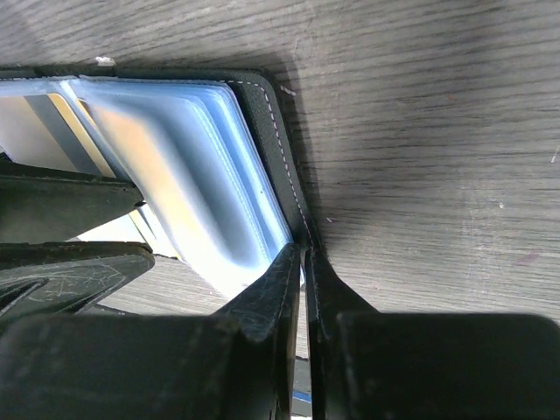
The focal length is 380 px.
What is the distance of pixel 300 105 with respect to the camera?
0.352 ft

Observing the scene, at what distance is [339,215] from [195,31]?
2.86 inches

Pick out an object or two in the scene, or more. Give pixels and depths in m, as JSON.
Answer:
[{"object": "black leather cover", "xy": [264, 131], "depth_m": 0.112}]

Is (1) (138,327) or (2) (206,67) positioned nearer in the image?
(1) (138,327)

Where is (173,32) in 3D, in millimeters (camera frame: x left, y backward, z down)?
(30, -110, -50)

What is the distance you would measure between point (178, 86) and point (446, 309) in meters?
0.123

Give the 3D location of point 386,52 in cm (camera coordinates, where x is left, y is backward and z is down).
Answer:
(-2.5, -8.7, -3.7)

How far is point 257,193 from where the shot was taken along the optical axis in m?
0.128

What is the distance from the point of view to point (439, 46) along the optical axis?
81mm

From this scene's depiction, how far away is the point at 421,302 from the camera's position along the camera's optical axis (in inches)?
5.75

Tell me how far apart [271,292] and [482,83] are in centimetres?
7.0

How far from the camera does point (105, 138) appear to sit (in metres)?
0.148

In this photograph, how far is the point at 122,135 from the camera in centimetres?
13.6

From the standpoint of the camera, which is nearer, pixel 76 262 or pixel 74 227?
pixel 76 262

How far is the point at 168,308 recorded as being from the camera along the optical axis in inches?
10.95

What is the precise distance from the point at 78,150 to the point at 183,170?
0.209 ft

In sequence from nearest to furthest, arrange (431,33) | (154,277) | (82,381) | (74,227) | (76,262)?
(82,381) → (431,33) → (76,262) → (74,227) → (154,277)

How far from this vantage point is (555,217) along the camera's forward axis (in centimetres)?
9.6
